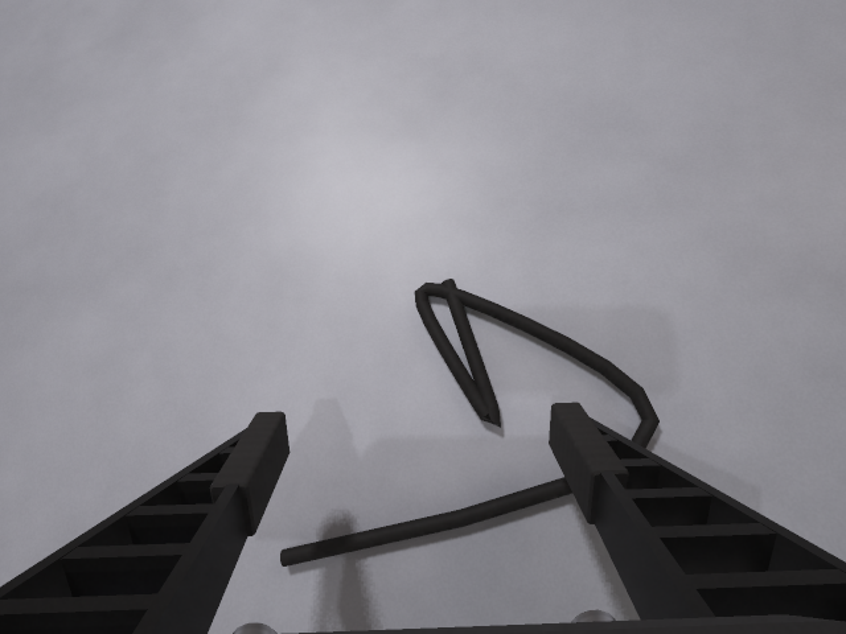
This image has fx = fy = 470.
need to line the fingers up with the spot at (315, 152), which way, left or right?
I'm going with left.
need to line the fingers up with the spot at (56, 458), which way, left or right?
I'm going with left.
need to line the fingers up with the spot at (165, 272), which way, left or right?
I'm going with left.
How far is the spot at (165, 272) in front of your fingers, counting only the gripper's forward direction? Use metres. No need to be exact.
Roughly 0.07 metres ahead of the tips.
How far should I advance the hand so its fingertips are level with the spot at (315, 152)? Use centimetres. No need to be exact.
9 centimetres more.
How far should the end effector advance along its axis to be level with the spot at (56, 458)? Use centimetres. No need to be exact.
That'd be 3 centimetres.
